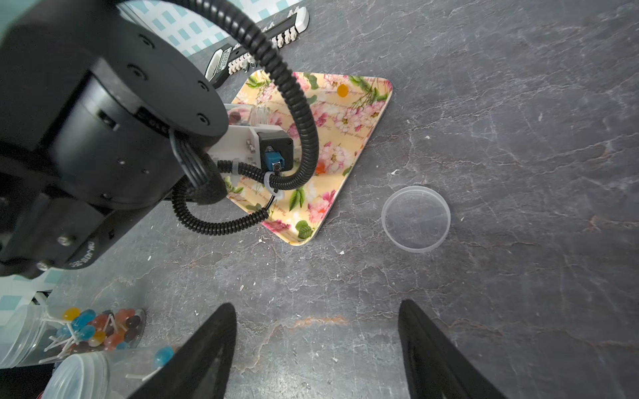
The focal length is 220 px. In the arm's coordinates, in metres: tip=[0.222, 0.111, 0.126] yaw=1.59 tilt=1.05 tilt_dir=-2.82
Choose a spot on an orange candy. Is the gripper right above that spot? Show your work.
Orange candy: at (342, 90)
Where the gripper would land: (380, 325)
Offset right in the picture ~ -0.014 m
Offset up in the picture ~ 0.265 m
Picture right, in the arm's axes = (cos(yaw), sin(yaw)) = (cos(1.59), sin(1.59)) = (-0.019, 1.000)
Picture up, in the arm's axes = (-sin(yaw), cos(yaw)) = (-1.000, -0.019)
Move = offset right * picture right + offset up * picture up = -0.014 * (-0.019, 1.000) + 0.265 * (-1.000, -0.019) = (-0.265, -0.019) m
Target = tip + move = (0.222, 0.111) + (-0.265, -0.019) = (-0.043, 0.092) m
Length of the move = sqrt((-0.265)**2 + (-0.019)**2) = 0.266 m
Lined up (within 0.02 m)? 0.266 >= 0.02, so no
